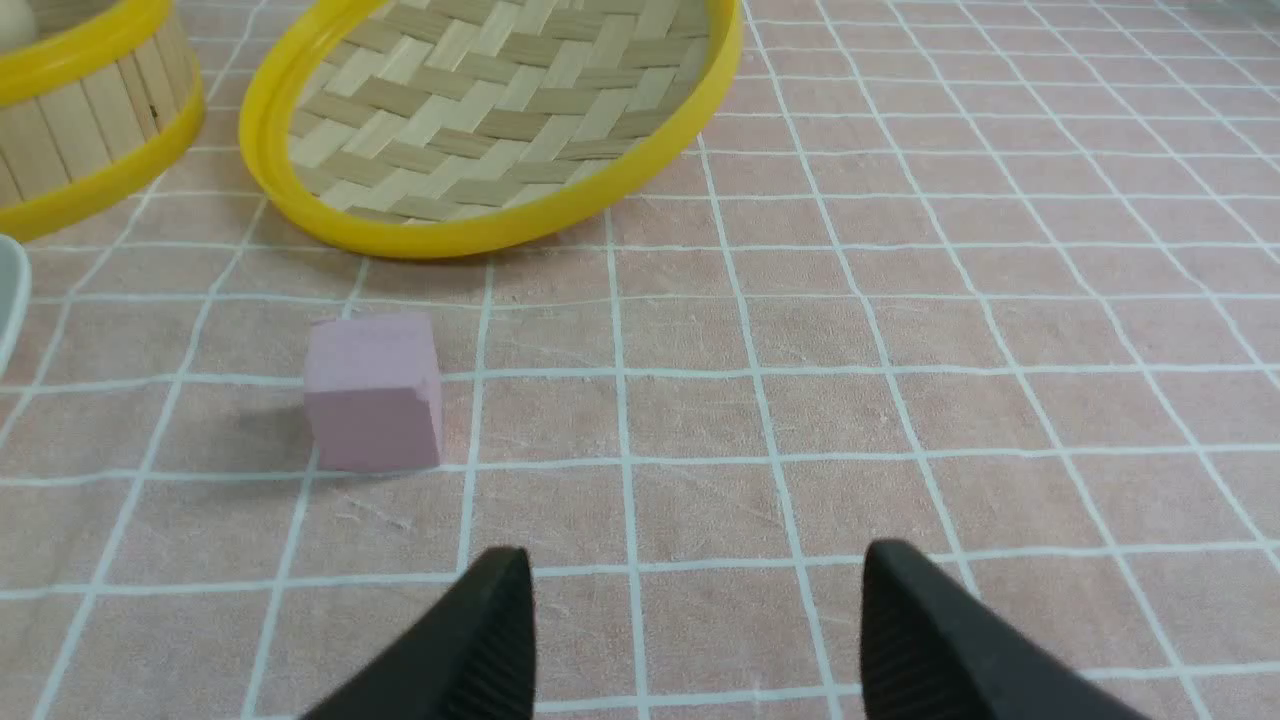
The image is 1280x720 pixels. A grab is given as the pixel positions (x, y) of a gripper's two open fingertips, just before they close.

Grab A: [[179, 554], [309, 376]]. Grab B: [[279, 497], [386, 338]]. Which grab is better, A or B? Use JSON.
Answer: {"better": "B", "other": "slips"}

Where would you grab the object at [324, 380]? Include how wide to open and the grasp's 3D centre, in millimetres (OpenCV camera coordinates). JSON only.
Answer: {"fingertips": [[286, 424], [476, 406]], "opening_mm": 57, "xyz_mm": [-87, 12, 284]}

